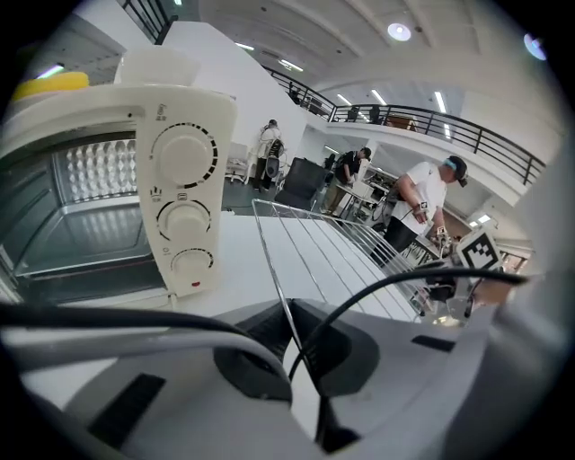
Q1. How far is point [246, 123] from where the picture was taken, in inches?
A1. 103.7 in.

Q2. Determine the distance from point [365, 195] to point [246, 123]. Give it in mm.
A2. 3112 mm.

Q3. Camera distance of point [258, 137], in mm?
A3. 2995 mm.

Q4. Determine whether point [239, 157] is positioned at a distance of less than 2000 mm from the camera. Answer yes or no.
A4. No.

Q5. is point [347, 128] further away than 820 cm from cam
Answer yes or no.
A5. No.

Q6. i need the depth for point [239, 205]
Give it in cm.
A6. 221.5 cm.

